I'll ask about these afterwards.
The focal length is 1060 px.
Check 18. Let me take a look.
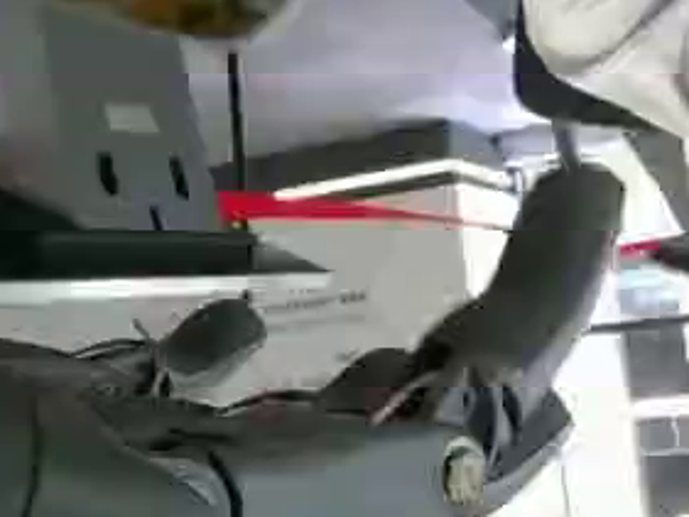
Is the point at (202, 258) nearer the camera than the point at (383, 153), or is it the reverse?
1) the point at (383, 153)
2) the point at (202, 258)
2
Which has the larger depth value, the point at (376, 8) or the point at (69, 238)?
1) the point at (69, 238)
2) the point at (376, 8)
2
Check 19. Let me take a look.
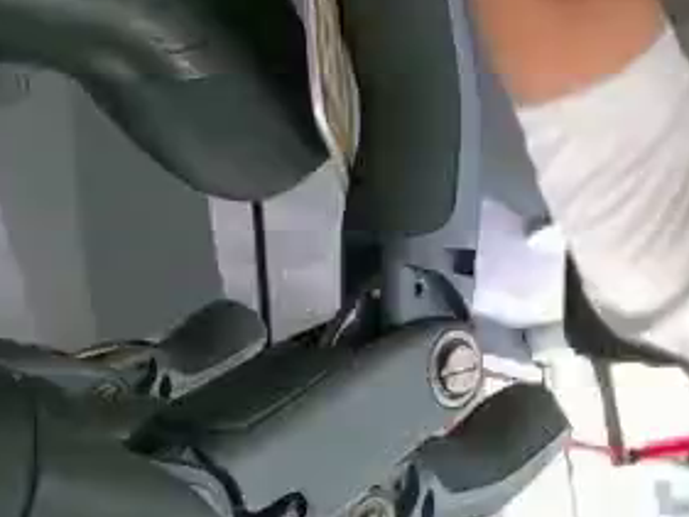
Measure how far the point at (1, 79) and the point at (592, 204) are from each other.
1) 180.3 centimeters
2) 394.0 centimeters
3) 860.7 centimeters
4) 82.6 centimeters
4
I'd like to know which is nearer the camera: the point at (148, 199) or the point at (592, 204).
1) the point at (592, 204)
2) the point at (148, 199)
1
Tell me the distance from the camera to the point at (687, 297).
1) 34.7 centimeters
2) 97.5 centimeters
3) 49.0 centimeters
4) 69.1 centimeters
4
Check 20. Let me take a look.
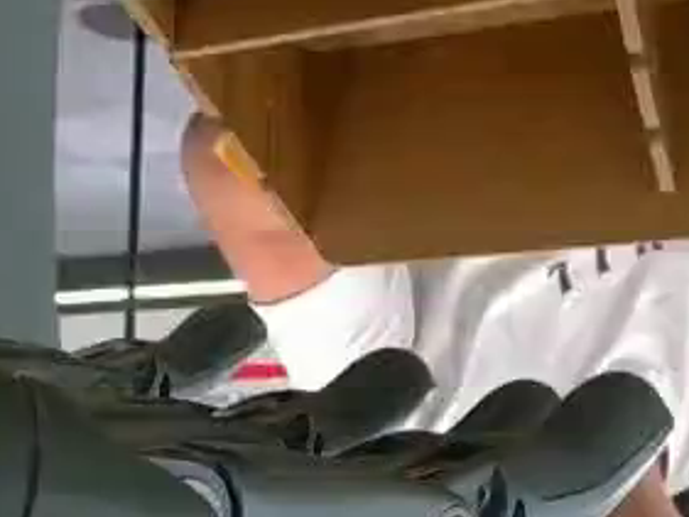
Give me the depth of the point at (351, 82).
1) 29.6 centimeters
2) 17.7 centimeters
1
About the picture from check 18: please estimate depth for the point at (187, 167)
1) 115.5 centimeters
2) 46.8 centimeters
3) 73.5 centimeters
1
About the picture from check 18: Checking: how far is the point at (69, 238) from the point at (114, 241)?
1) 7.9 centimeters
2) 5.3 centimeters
2
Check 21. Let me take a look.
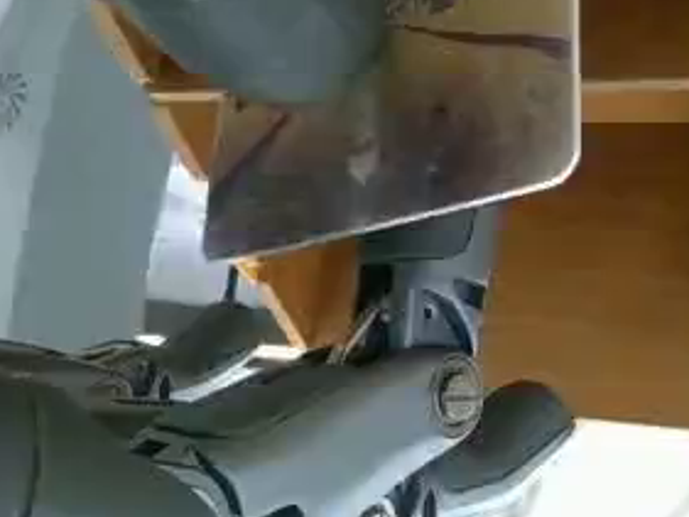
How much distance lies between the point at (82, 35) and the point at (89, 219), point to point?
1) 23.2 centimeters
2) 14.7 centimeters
1
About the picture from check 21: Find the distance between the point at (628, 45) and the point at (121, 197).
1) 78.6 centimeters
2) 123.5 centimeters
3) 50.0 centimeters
2
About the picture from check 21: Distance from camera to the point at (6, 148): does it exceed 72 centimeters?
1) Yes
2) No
1
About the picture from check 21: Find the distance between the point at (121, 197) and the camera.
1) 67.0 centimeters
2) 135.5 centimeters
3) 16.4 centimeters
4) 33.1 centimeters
2
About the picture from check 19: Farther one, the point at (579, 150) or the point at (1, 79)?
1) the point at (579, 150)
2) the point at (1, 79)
2
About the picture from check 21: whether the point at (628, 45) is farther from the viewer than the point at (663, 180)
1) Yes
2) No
2
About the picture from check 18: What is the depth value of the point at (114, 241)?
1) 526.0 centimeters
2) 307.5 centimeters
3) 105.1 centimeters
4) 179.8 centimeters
3
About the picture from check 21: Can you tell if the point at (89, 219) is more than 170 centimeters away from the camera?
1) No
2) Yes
1
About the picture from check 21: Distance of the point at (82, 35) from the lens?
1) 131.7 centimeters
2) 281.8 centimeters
1
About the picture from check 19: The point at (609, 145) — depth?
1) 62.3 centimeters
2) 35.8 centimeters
1
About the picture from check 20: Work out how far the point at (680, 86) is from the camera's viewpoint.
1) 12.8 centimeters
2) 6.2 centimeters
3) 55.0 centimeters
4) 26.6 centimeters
4
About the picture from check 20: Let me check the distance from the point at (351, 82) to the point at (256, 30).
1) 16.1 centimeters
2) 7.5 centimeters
2
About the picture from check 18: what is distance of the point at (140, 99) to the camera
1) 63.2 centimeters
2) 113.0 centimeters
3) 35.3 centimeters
2
